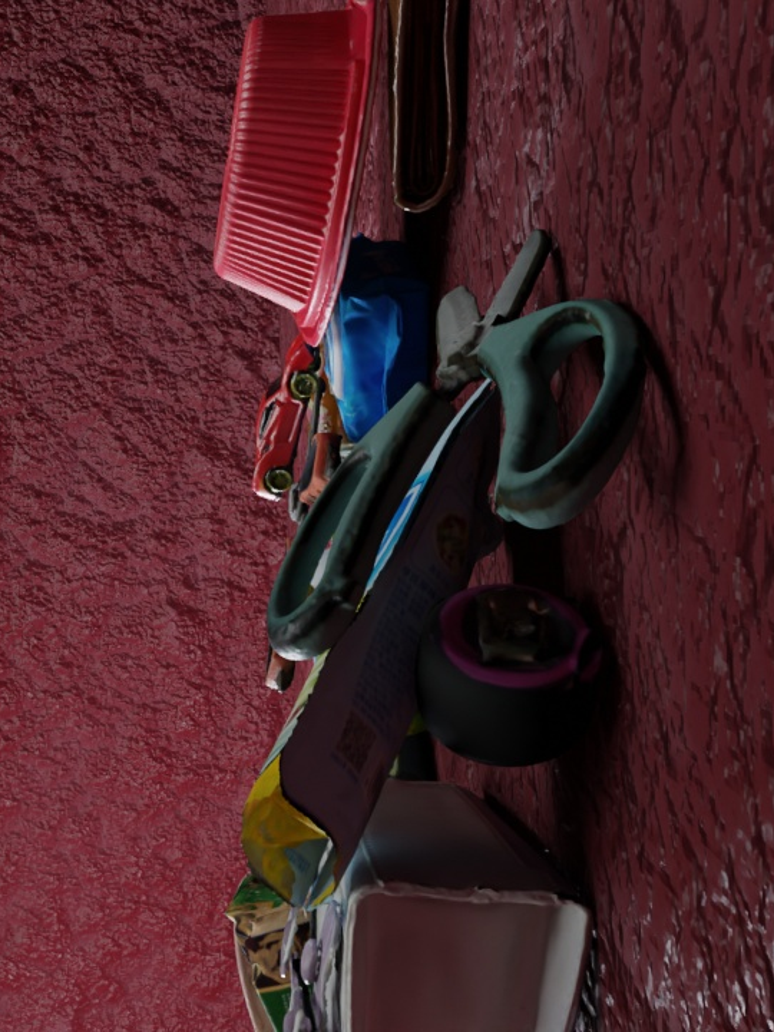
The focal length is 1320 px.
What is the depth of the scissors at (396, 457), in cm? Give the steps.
Opposite edges: (551, 241), (269, 642)
Real size parallel to the image plane ≈ 15.2 cm
Size in the image = sqrt((551 - 269)^2 + (642 - 241)^2) = 490 px
Depth = focal length * real size / size in the image = 1320 * 15.2 / 490 = 40.9 cm
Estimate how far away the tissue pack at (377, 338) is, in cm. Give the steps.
Opposite edges: (360, 234), (360, 438)
Real size parallel to the image plane ≈ 11.8 cm
Size in the image = 438 - 234 = 204 px
Depth = focal length * real size / size in the image = 1320 * 11.8 / 204 = 76.4 cm
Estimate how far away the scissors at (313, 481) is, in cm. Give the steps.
Opposite edges: (331, 395), (270, 689)
Real size parallel to the image plane ≈ 17.9 cm
Size in the image = sqrt((331 - 270)^2 + (689 - 395)^2) = 300 px
Depth = focal length * real size / size in the image = 1320 * 17.9 / 300 = 78.8 cm
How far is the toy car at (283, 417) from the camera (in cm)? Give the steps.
Opposite edges: (300, 336), (268, 501)
Real size parallel to the image plane ≈ 10.0 cm
Size in the image = sqrt((300 - 268)^2 + (501 - 336)^2) = 168 px
Depth = focal length * real size / size in the image = 1320 * 10.0 / 168 = 78.6 cm
